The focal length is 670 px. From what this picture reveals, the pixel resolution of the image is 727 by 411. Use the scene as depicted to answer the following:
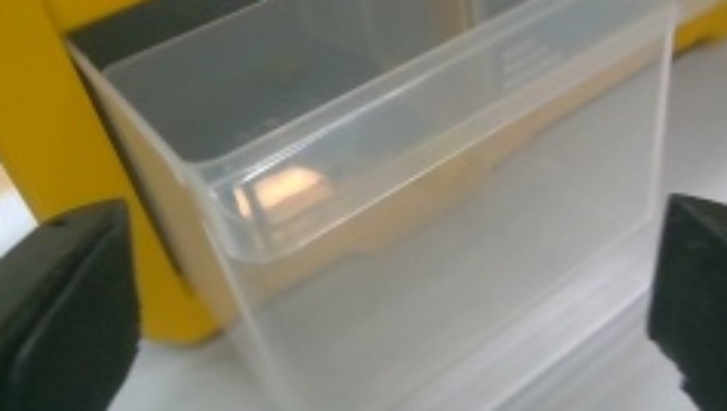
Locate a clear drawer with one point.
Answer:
[415,148]

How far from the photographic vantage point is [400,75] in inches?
4.25

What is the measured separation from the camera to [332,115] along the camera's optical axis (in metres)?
0.102

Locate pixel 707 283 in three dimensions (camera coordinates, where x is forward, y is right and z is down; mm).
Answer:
(87, 43, 10)

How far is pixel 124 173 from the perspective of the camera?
167 mm

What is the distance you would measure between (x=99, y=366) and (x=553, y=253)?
16.2 centimetres

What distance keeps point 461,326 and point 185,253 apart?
83 millimetres

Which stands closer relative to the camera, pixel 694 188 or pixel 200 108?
pixel 200 108

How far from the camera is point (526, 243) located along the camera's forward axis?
0.722ft

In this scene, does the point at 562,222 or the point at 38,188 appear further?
the point at 562,222

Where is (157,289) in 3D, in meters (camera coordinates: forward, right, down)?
(0.188, -0.059, 0.024)

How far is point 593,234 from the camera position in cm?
21.8

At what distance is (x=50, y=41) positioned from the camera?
145 millimetres

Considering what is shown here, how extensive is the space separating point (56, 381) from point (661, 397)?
0.148 meters

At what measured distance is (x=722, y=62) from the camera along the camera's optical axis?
0.286m

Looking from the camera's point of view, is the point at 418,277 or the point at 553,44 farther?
the point at 418,277

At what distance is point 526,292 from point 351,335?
55 mm

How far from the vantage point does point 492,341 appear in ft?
0.630
